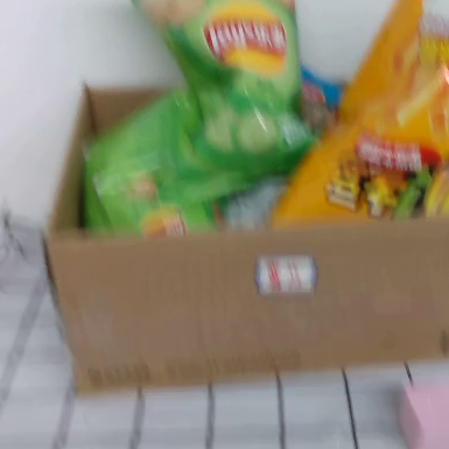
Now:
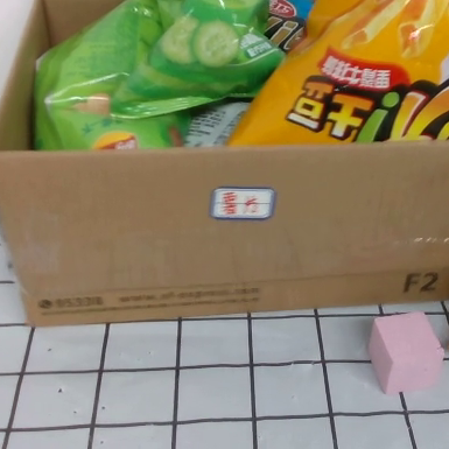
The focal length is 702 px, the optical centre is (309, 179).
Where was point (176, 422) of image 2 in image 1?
out of view
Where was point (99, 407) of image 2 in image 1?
out of view
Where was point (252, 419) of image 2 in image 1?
out of view
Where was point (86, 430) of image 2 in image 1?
out of view
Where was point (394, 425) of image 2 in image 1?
out of view
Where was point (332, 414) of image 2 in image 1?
out of view
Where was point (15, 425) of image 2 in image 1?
out of view
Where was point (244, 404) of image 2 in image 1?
out of view
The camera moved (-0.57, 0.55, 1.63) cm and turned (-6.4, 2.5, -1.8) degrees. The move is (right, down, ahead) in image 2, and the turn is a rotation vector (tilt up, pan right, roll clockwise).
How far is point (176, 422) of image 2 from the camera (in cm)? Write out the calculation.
In image 1: out of view, so can't triangulate
Estimated depth ≈ 45.0 cm
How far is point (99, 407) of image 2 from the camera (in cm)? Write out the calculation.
In image 1: out of view, so can't triangulate
Estimated depth ≈ 45.4 cm
